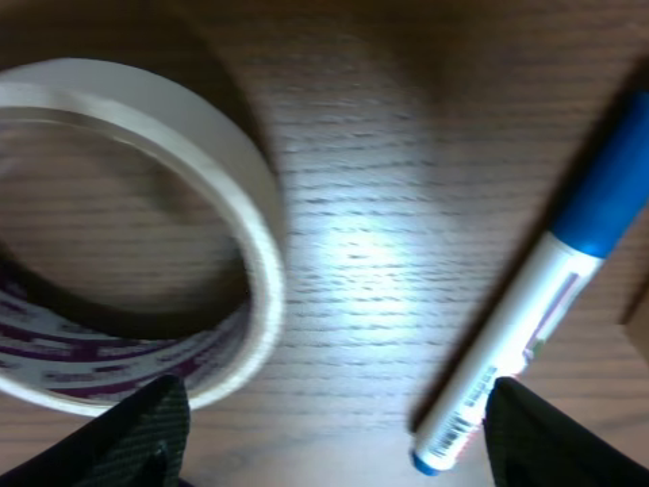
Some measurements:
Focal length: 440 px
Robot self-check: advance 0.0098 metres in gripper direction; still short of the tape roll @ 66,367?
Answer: Yes.
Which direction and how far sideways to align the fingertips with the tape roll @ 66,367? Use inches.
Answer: Left 2.9 inches.
